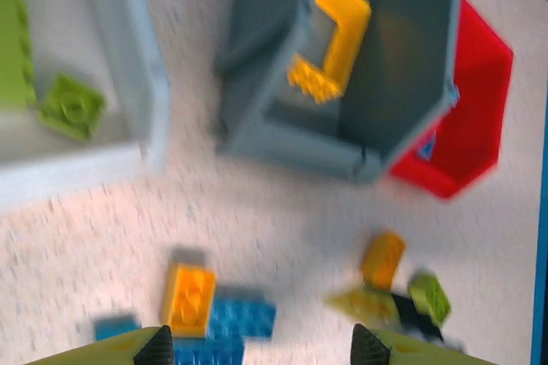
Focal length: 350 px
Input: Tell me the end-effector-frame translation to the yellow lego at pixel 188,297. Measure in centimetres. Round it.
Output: 6 centimetres left, then 10 centimetres down, then 14 centimetres forward
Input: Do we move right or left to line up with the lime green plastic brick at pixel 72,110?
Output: left
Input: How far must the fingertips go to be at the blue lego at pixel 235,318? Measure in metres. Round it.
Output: 0.20 metres
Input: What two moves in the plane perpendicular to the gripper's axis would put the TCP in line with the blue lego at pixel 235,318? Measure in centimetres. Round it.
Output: 2 centimetres left, then 13 centimetres down
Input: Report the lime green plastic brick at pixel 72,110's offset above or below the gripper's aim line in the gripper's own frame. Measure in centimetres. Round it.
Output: 3 centimetres up
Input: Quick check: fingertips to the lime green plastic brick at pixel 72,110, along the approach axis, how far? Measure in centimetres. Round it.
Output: 16 centimetres
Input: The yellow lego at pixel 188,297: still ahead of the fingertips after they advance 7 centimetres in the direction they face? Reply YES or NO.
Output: YES
